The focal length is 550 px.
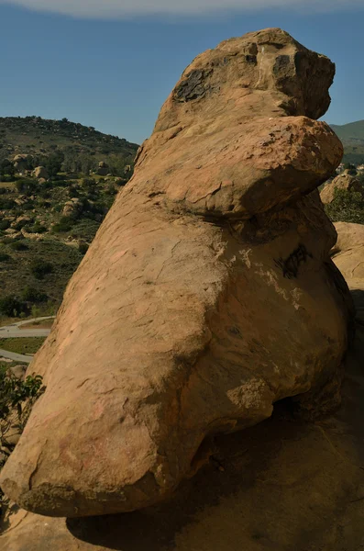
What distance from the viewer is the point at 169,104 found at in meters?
6.69

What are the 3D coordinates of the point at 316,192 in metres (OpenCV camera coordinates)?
(1.70, -1.05, 6.89)

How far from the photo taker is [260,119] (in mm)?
5379

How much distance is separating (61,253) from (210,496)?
32764 millimetres

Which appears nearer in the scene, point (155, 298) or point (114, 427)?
point (114, 427)

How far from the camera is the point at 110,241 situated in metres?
5.43

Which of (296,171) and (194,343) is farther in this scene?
(296,171)

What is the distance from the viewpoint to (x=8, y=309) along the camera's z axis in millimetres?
28766

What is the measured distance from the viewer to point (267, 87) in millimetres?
6340

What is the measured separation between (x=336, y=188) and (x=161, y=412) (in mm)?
17400

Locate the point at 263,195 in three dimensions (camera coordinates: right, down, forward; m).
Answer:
(0.73, -0.72, 4.87)

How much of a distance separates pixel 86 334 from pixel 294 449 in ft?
7.19

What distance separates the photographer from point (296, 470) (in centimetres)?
464

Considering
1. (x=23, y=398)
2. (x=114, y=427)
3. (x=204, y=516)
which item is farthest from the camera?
(x=23, y=398)

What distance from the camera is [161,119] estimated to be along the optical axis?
21.9 ft

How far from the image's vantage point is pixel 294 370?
4.38 metres

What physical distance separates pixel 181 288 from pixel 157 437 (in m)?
1.26

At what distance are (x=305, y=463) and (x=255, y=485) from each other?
21.2 inches

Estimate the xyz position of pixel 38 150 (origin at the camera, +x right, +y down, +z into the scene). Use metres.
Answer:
(-20.09, -17.47, 76.19)

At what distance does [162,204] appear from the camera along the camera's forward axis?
5254mm

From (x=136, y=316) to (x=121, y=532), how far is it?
1.53 m

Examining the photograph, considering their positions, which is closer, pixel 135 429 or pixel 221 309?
pixel 135 429

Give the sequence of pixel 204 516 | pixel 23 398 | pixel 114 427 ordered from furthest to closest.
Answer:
pixel 23 398
pixel 204 516
pixel 114 427
